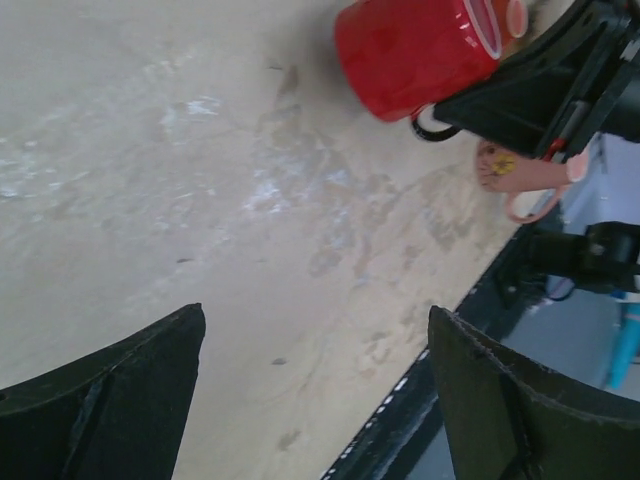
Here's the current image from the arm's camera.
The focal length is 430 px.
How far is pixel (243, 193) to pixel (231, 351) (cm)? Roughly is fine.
12cm.

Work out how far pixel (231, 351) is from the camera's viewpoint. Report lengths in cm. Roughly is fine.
33cm.

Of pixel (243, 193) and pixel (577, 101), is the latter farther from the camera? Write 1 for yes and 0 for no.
0

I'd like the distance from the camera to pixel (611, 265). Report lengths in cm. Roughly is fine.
50cm.

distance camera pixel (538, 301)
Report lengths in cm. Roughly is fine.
66cm.

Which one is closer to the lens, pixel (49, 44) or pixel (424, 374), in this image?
Pixel (49, 44).

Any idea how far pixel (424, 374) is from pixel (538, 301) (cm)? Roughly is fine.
28cm.

